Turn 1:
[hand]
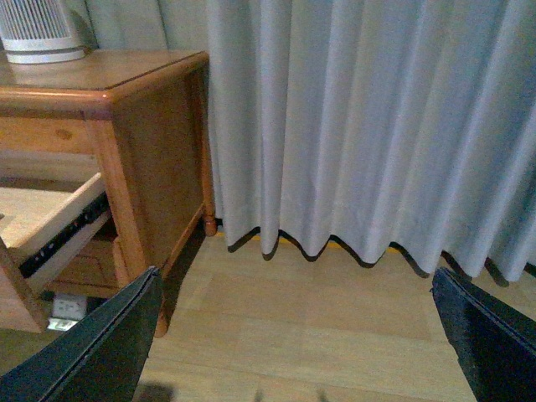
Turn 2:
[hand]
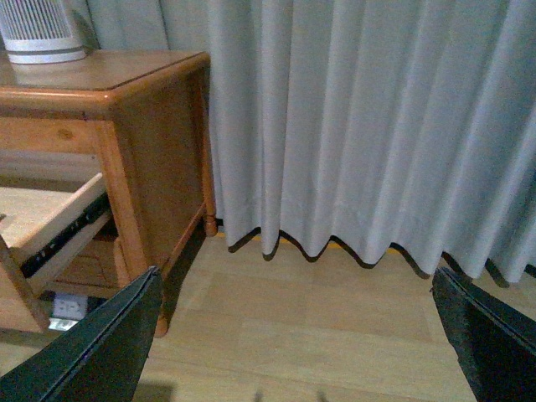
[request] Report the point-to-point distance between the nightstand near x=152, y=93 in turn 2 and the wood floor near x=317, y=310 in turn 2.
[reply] 58.1cm
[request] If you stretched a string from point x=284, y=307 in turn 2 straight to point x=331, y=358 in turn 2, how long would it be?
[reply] 16.3cm
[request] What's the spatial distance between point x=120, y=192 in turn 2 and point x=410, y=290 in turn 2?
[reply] 71.4cm
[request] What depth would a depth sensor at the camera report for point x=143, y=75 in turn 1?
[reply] 49.5cm
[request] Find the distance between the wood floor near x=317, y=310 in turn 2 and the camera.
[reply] 78.2cm
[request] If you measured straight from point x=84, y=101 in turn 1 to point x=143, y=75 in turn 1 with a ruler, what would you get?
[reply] 11.4cm
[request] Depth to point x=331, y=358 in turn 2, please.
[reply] 67.5cm
